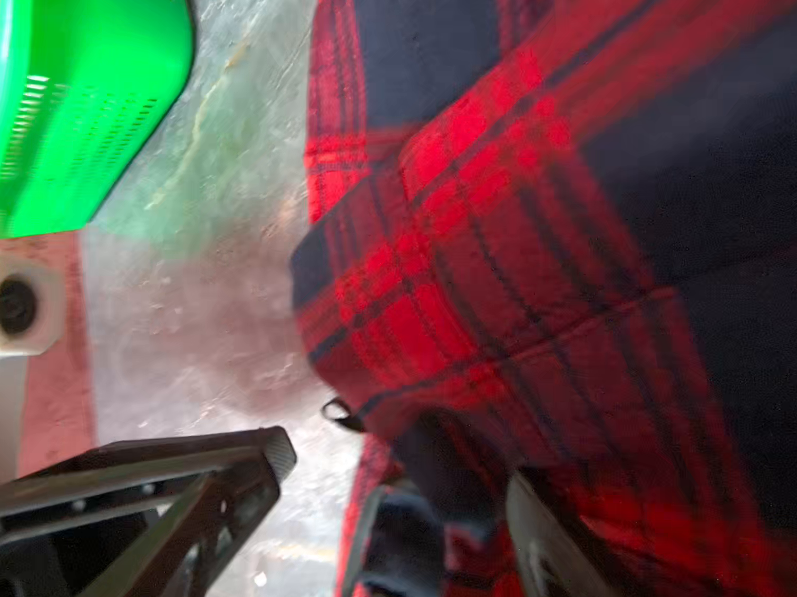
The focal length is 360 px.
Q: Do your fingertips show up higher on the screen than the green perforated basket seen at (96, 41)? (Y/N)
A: N
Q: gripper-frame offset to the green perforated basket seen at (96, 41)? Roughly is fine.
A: left: 5 inches; up: 4 inches; forward: 6 inches
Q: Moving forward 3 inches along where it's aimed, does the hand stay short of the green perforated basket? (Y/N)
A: Y
